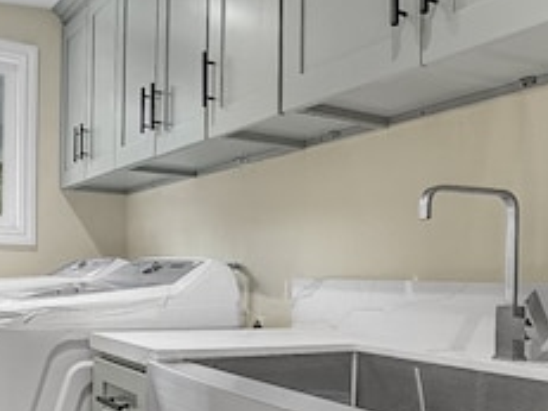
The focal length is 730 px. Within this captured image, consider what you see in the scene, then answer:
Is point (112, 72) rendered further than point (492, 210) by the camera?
Yes

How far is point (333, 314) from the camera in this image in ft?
6.65

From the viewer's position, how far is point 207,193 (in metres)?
2.89

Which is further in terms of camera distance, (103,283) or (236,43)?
(103,283)

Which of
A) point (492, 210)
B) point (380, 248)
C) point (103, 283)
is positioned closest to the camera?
point (492, 210)

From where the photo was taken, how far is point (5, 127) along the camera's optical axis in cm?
368

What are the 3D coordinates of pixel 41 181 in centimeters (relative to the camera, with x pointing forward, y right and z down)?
(366, -109, -9)

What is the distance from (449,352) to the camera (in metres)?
1.52

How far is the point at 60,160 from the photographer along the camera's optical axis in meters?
3.68

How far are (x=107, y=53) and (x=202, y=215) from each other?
2.41 feet

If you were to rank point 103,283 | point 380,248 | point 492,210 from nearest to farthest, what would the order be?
point 492,210 < point 380,248 < point 103,283

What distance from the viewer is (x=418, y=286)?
172 centimetres

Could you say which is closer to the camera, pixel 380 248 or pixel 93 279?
pixel 380 248

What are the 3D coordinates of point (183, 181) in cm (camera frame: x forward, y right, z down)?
(312, -36, -8)

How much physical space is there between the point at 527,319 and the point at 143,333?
1.04m

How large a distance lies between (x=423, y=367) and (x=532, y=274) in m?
0.30

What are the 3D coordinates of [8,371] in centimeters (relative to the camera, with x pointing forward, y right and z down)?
(185, -65, 42)

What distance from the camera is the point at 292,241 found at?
2.30 m

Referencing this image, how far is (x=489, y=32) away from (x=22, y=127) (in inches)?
113

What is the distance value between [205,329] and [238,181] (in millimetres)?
642

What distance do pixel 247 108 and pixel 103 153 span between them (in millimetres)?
1301

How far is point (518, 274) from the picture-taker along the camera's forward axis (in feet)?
4.53

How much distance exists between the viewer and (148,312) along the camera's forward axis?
210 centimetres
